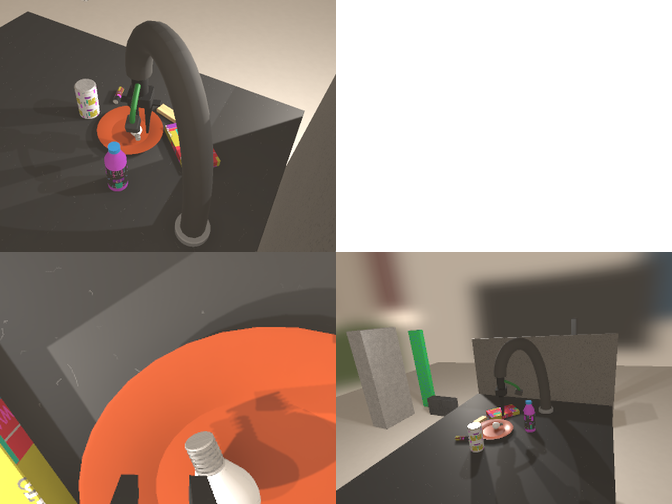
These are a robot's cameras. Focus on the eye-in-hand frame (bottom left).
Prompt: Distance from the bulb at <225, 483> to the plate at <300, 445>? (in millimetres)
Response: about 55 millimetres

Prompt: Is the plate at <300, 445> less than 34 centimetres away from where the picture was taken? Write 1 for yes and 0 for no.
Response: 1

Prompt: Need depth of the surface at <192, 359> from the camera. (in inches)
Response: about 7.0 inches

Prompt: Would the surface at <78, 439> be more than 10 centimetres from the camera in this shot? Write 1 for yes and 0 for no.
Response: 1

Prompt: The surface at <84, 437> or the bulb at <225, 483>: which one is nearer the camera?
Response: the bulb at <225, 483>

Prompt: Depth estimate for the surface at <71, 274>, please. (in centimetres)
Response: about 17.9 centimetres

